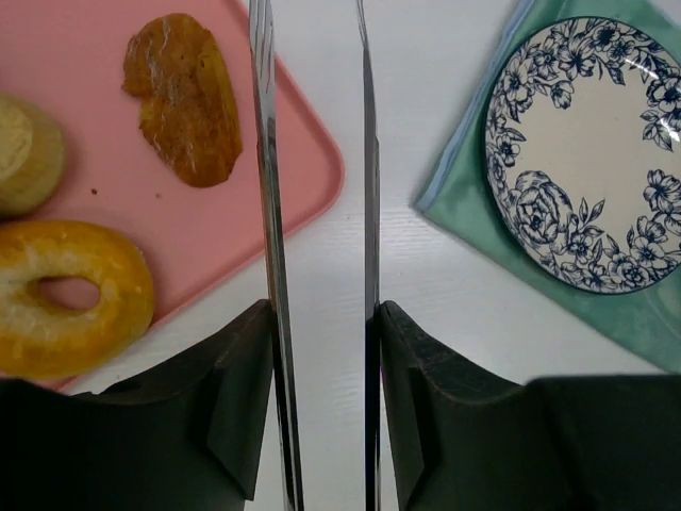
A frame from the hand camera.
How wide does the hand have to open to take the bread near [186, 96]?
Answer:
Around 5.9 centimetres across.
Find the depth of the pink tray near [106, 160].
Answer:
25.2 centimetres or so.
the pale roll near [21, 154] or the bread near [186, 96] nearer to camera
Answer:
The pale roll, I think.
